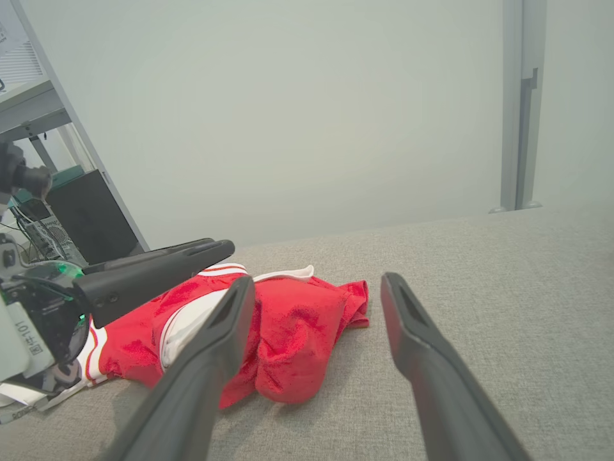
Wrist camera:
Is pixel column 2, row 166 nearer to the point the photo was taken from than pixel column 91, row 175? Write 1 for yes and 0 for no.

1

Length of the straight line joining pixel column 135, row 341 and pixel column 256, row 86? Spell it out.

twenty-two inches

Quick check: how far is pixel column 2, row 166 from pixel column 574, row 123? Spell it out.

thirty-one inches

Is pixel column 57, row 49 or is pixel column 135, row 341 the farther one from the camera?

pixel column 57, row 49

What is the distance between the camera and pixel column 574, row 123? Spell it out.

twenty-three inches

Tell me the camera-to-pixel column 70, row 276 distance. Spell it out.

six inches

